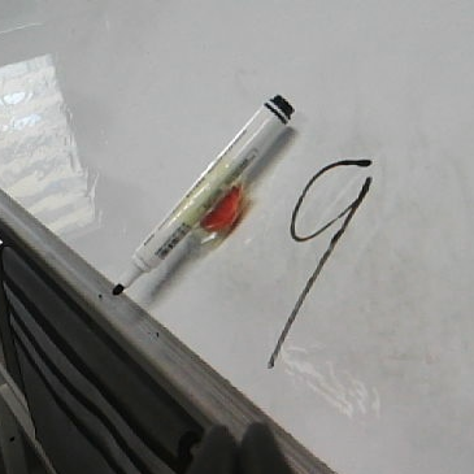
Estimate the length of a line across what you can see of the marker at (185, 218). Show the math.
True size ≈ 13.6 cm
Edge pixels: (122, 291), (288, 101)
Size in the image = √((288 - 122)² + (291 - 101)²) = 252 px
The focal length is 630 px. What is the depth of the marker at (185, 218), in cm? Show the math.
Depth = focal length · true size / size in the image = 630 · 13.6 / 252 = 34.0 cm
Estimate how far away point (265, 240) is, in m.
0.328
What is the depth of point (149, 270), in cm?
34.9
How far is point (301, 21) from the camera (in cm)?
37.3
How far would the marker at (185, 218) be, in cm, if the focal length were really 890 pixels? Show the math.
Depth = focal length · true size / size in the image = 890 · 13.6 / 252 = 48.0 cm
